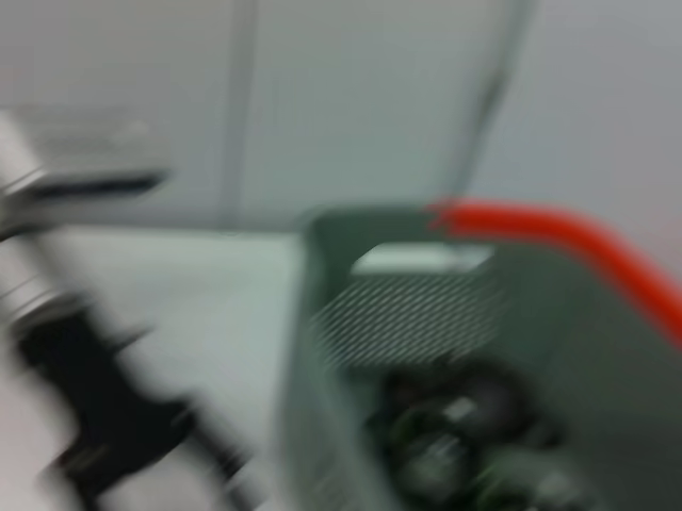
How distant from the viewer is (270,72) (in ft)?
2.011

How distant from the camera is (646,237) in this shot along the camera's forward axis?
60.7 cm

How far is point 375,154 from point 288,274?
0.164 meters

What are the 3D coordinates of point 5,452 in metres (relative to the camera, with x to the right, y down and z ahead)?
(-0.231, 0.131, 0.439)

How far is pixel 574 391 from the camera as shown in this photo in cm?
52.1

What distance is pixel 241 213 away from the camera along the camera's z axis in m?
0.712

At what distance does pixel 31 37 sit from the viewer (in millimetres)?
539

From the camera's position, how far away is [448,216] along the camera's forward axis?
477mm

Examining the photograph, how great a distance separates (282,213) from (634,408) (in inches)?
16.21

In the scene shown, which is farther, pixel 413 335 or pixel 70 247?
pixel 70 247

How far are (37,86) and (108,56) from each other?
6.7 cm

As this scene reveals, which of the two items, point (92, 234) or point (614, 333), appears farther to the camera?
point (92, 234)

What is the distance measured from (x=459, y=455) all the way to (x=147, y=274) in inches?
13.02

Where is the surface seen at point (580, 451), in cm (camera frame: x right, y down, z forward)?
(18.7, 15.6, 52.4)

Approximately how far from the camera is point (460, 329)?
555 mm

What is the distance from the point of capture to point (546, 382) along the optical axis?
0.551m

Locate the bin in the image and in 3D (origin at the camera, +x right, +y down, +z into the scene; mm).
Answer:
[448, 347], at (87, 78, 564)

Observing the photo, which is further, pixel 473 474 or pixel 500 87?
pixel 500 87
